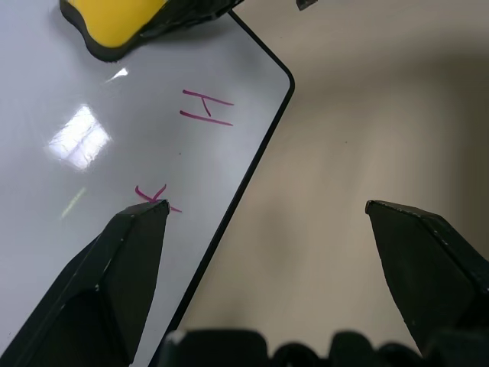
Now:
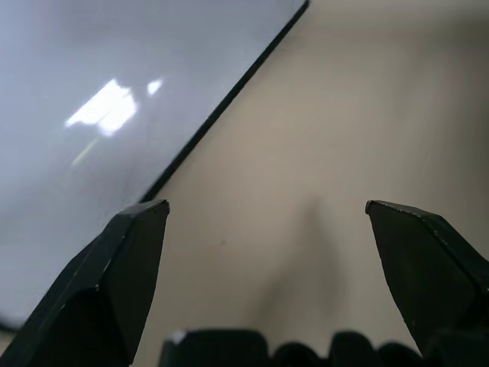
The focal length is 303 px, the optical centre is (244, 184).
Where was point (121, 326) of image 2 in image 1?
on the gripper
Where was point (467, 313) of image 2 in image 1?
on the gripper
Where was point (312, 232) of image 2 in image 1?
out of view
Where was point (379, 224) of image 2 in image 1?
on the gripper
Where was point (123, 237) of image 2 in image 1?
on the gripper
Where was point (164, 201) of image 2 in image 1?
on the gripper
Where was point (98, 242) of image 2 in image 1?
on the gripper
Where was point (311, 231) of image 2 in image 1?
out of view
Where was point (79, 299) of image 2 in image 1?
on the gripper
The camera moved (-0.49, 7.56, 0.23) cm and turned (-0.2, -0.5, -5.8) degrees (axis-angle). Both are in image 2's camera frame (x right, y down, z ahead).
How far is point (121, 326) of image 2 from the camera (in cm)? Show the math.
Same point in image 1: it moves with the camera, so can't triangulate
Depth ≈ 6.4 cm
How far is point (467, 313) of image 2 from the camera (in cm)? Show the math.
Same point in image 1: it moves with the camera, so can't triangulate
Depth ≈ 6.0 cm
